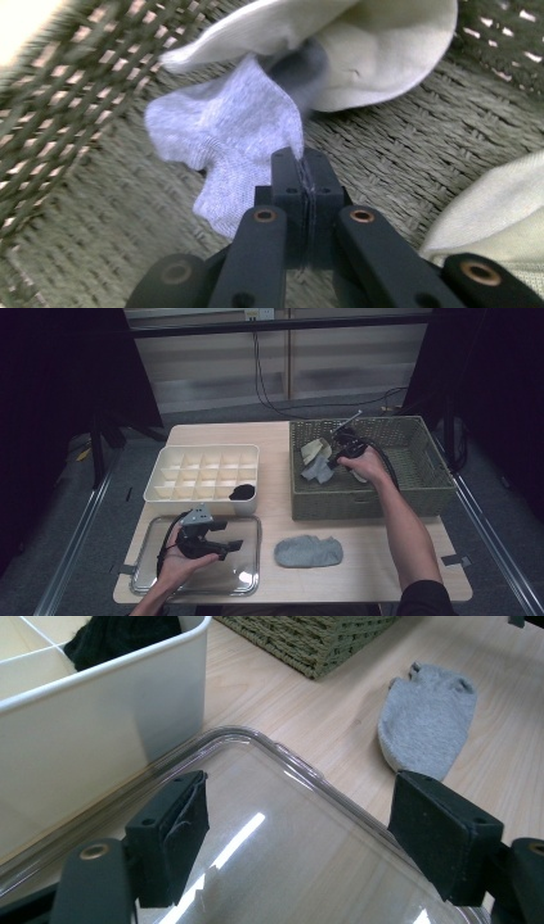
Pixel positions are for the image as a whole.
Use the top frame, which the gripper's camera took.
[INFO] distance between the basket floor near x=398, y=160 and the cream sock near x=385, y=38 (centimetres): 6
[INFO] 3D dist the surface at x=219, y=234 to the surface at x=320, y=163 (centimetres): 8
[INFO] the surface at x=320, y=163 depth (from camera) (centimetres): 9
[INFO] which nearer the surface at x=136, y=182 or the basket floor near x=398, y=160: basket floor near x=398, y=160
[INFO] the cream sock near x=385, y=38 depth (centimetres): 13
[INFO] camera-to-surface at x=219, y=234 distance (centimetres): 14
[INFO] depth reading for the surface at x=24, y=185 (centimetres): 14
